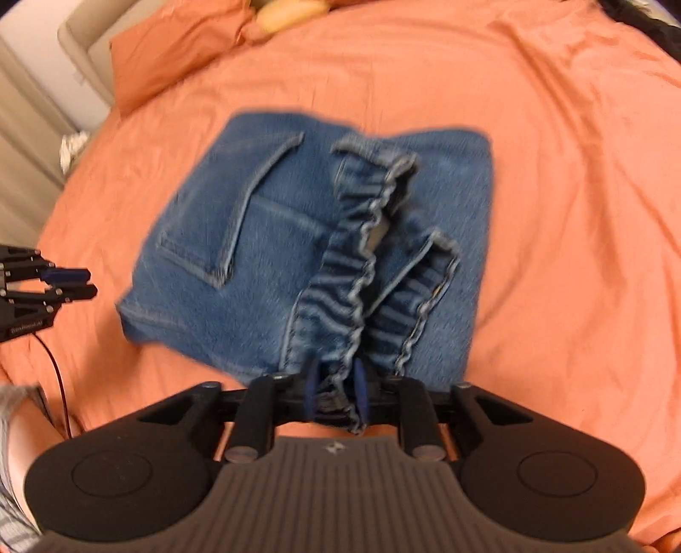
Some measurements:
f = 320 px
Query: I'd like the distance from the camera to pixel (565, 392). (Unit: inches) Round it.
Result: ~6 inches
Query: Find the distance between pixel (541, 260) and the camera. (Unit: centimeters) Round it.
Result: ~18 centimeters
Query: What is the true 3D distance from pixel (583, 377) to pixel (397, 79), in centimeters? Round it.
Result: ~38 centimeters
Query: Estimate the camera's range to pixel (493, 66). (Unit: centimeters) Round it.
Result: ~30 centimeters
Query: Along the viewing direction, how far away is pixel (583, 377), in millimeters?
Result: ~142 millimeters
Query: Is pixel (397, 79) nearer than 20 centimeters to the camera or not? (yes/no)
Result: No
